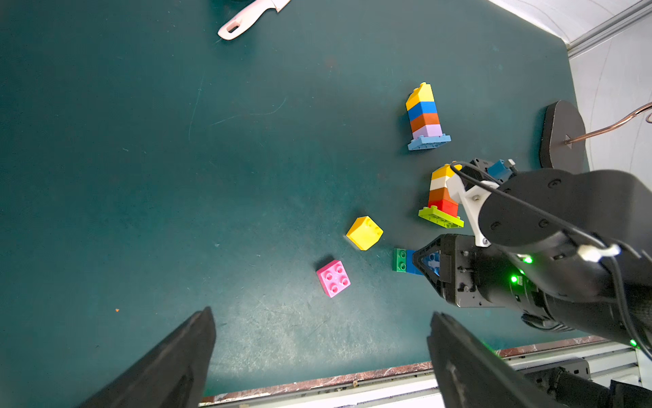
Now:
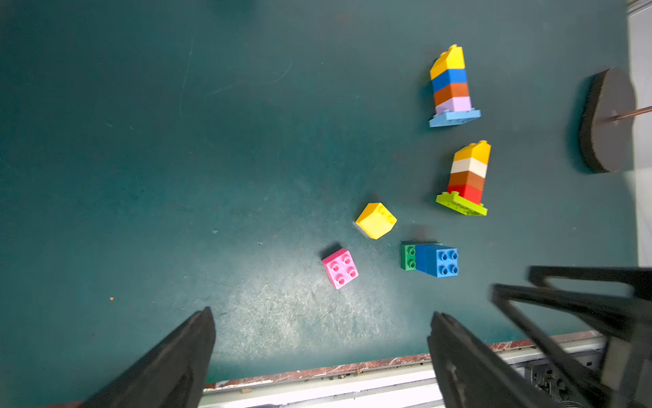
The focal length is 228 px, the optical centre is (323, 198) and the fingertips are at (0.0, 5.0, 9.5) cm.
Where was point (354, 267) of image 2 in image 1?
[346, 276]
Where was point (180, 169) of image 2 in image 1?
[186, 188]
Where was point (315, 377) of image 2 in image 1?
[312, 391]
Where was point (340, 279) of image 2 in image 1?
[333, 288]
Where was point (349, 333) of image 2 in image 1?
[344, 343]
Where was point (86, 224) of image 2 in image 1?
[97, 239]
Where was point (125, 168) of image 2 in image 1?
[136, 187]
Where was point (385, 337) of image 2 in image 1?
[379, 347]
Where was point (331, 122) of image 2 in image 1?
[322, 147]
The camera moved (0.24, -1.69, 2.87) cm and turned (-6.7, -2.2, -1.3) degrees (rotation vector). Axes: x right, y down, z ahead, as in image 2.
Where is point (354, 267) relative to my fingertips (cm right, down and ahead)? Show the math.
Match in image 1: (346, 276)
Lens distortion: small
With the camera's turn undone = (346, 276) rotated by (6.7, 2.2, 1.3) degrees = (353, 248)
Disparity in y = 248 - 267 = -19 px
Pixels from centre = 248 - 198 = 50 px
Depth = (focal length * move down - pixels from centre * move ahead) / disparity = (228 * (-1.69) - 50 * 2.87) / (-19) = (-385.32 - 143.5) / (-19) = -528.82 / (-19) = 27.8 cm
Right of the camera: about 3.8 cm
Down from the camera: about 7.8 cm
Offset = (right, down, depth) - fingertips = (3.8, 7.8, 27.8) - (0.0, 5.0, 9.5) = (3.8, 2.8, 18.3) cm
Between the fingers? no
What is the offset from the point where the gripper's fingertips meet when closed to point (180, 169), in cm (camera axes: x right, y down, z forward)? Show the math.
Match in image 1: (186, 188)
Lens distortion: small
With the camera's turn undone = (186, 188) rotated by (6.7, 2.2, 1.3) degrees = (197, 159)
Disparity in x = 197 - 180 = 17 px
Pixels from centre = 197 - 323 = -126 px
Depth = (focal length * move right - pixels from centre * move ahead) / disparity = (228 * 0.24 - (-126) * 2.87) / 17 = (54.72 - (-361.62)) / 17 = 416.34 / 17 = 24.5 cm
Right of the camera: about -15.3 cm
Down from the camera: about -2.9 cm
Offset = (right, down, depth) - fingertips = (-15.3, -2.9, 24.5) - (0.0, 5.0, 9.5) = (-15.3, -7.9, 15.0) cm
Between the fingers? no
